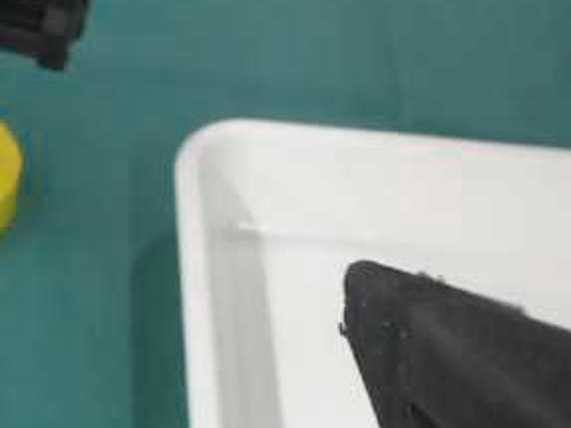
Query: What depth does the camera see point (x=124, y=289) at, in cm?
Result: Maybe 47.9cm.
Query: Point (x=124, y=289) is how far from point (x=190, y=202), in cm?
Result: It comes to 4.4cm.
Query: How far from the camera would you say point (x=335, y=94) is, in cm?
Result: About 59.4cm from the camera.
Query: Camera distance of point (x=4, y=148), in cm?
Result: Approximately 48.0cm.
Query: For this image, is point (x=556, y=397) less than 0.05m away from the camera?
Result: No.
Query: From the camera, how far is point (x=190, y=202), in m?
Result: Close to 0.464m.
